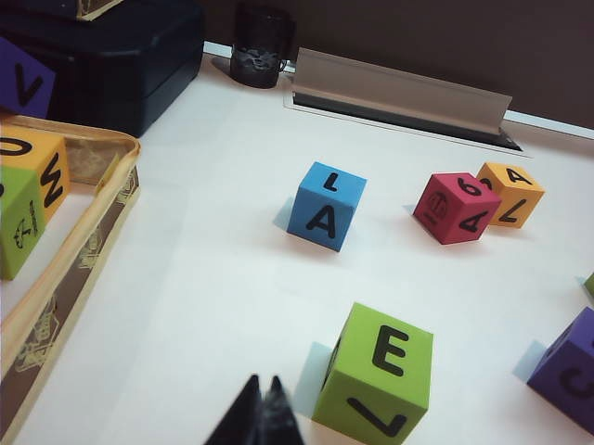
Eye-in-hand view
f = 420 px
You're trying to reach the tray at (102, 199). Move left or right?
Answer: Confirmed: left.
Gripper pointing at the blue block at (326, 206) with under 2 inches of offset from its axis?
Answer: no
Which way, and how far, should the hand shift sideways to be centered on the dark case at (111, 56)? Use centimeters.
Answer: It's 16.4 centimeters left.
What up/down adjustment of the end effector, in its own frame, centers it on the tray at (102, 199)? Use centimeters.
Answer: Move the gripper 4.2 centimeters down.
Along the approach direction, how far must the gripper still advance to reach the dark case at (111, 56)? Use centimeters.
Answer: Looks like 33.1 centimeters.
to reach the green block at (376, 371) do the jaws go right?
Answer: yes
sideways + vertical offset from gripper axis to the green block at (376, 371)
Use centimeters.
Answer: Go 4.5 centimeters right and 9.0 centimeters down.
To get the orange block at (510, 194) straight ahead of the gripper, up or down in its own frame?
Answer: You'd move down.
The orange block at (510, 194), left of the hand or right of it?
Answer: Confirmed: right.
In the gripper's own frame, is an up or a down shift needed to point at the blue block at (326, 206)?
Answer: It's down.
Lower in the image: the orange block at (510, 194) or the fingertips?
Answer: In the image, the fingertips appear lower than the orange block at (510, 194).
